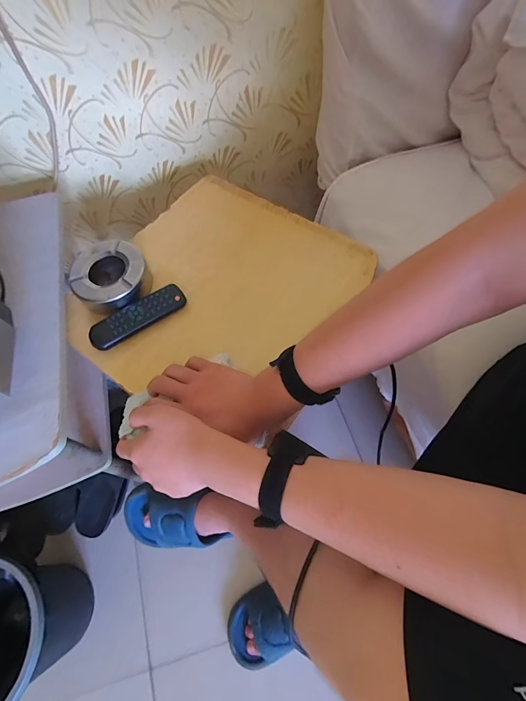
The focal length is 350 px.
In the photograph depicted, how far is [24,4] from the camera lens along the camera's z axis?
477mm

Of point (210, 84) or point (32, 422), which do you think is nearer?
point (32, 422)

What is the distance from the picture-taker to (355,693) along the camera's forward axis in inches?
10.15

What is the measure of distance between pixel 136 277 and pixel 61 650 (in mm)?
754

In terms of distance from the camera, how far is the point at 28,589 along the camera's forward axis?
1.935 feet

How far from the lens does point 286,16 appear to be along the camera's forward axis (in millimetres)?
567

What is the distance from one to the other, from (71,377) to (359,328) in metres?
0.599

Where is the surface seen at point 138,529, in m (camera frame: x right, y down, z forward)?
(-0.228, 0.328, 0.641)

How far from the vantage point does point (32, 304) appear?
0.495 m

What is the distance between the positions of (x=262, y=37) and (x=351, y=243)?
0.380 metres

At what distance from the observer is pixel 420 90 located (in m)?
0.592

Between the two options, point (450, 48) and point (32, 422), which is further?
point (450, 48)

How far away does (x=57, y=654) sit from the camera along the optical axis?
0.684m

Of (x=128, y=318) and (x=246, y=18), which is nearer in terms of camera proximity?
(x=128, y=318)

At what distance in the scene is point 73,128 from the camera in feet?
2.033

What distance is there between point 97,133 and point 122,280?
34.1cm

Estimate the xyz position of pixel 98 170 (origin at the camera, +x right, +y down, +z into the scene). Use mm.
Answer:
(-327, -357, 695)

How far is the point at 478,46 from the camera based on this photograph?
538 millimetres

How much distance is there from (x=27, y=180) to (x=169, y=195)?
0.877ft

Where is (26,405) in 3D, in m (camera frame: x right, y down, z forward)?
(-0.286, 0.067, 0.423)

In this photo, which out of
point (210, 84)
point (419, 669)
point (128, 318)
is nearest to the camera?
point (419, 669)

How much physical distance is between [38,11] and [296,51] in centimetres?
39.9

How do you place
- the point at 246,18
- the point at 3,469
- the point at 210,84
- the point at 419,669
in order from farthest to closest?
the point at 210,84 > the point at 246,18 > the point at 3,469 > the point at 419,669
